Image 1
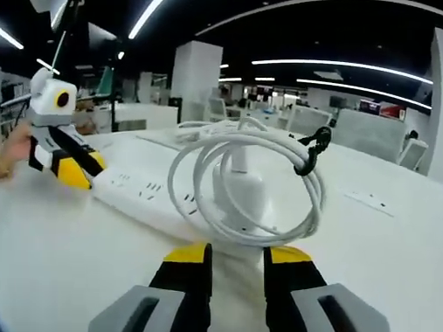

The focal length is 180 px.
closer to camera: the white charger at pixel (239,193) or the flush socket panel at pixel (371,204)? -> white charger
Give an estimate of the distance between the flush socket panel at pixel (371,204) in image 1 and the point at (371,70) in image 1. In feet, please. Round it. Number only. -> 16
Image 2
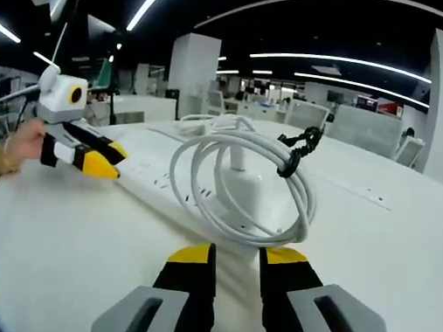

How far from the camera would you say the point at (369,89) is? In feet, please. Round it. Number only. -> 11
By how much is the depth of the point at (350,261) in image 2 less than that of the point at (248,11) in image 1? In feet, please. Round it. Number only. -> 8
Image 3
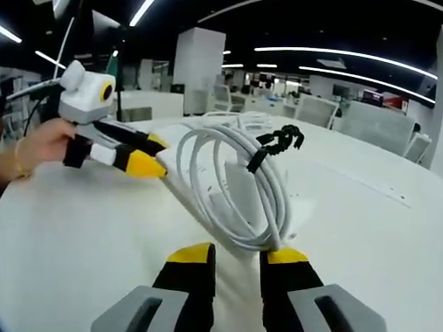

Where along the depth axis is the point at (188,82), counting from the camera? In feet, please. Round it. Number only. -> 14
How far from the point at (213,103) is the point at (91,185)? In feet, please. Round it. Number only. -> 12
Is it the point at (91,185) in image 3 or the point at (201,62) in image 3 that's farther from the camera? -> point at (201,62) in image 3
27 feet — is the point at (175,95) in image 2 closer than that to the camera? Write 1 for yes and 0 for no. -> 1
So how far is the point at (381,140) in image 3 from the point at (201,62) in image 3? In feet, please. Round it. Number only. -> 15
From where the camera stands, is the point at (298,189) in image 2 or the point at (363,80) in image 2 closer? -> point at (298,189) in image 2
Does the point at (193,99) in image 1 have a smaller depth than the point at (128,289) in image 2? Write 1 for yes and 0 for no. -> 0
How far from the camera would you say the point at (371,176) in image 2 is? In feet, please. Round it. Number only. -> 1
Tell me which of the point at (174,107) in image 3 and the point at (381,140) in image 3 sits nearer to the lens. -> point at (381,140) in image 3
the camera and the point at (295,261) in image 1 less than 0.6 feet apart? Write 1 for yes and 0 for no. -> 1
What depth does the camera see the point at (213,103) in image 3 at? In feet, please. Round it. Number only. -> 12
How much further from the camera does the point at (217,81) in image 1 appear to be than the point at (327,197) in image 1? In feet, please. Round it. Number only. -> 14
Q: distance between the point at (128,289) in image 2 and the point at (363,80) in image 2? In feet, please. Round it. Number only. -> 17
